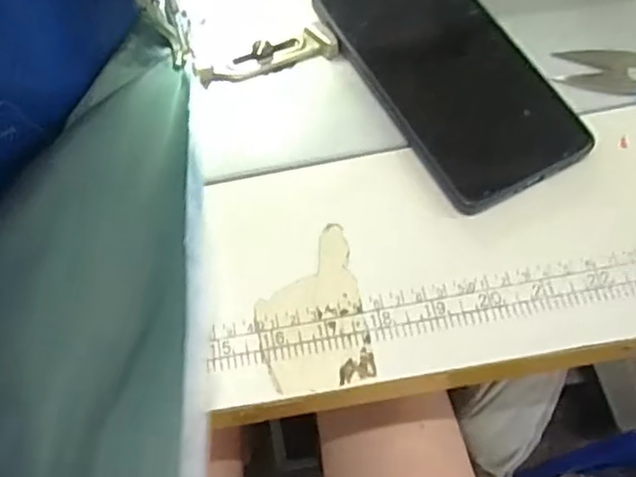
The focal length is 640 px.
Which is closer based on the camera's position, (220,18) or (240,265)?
(240,265)

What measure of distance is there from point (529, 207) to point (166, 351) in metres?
0.192

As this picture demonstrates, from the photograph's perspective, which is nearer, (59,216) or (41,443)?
(41,443)

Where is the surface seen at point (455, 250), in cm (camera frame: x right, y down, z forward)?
(6.6, 0.7, 32.2)

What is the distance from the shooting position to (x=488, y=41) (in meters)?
0.361

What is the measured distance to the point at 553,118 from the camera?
1.115ft

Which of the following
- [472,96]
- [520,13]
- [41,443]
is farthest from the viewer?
[520,13]

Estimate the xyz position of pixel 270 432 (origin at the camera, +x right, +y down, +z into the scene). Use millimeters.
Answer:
(-70, 280, 890)

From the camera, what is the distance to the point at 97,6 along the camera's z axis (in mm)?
308

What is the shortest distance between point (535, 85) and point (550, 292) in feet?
0.362

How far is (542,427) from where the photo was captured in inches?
19.37

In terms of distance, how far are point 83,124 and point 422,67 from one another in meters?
0.181

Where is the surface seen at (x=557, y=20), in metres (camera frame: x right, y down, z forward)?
(0.129, -0.118, 0.380)

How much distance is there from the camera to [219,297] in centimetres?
31.0

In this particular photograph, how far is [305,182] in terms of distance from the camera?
340 mm

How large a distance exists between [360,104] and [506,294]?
0.430 ft

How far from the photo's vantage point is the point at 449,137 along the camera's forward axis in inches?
13.32

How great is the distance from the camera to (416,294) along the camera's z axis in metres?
0.311

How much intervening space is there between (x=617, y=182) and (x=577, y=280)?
0.059 meters

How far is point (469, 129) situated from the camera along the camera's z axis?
33.9cm

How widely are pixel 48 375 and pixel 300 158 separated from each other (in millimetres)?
170

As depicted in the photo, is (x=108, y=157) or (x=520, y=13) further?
(x=520, y=13)

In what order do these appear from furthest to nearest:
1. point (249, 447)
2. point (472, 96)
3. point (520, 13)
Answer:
point (249, 447), point (520, 13), point (472, 96)
